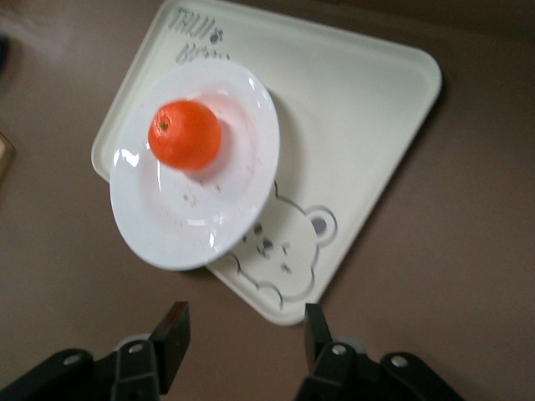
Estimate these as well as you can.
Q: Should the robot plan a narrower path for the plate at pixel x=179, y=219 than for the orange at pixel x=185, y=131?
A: no
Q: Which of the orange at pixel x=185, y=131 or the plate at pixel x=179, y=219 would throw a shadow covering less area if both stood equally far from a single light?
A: the orange
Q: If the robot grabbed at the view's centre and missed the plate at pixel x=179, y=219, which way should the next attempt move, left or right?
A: left
